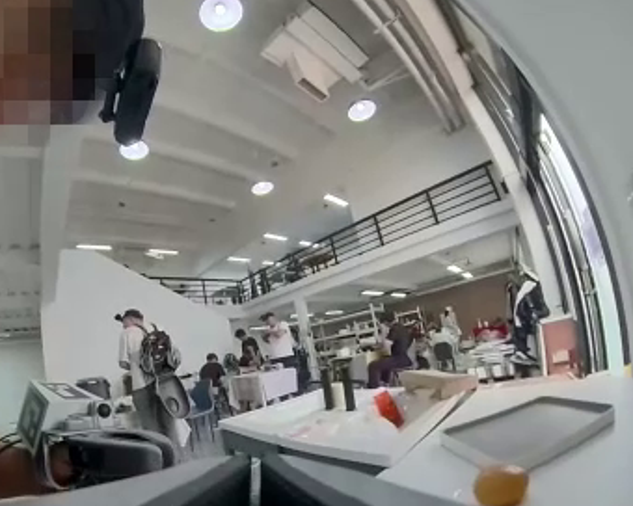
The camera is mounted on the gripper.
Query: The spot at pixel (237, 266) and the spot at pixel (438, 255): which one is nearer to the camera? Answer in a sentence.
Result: Pretty sure it's the spot at pixel (438, 255).
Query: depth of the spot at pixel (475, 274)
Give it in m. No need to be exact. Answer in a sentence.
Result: That's 6.9 metres.
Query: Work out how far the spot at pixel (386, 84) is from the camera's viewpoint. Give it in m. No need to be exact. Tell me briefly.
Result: Roughly 5.0 metres.
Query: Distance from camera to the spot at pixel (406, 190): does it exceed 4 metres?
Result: Yep
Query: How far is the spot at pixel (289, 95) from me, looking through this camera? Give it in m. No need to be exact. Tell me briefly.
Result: 5.1 metres, roughly.
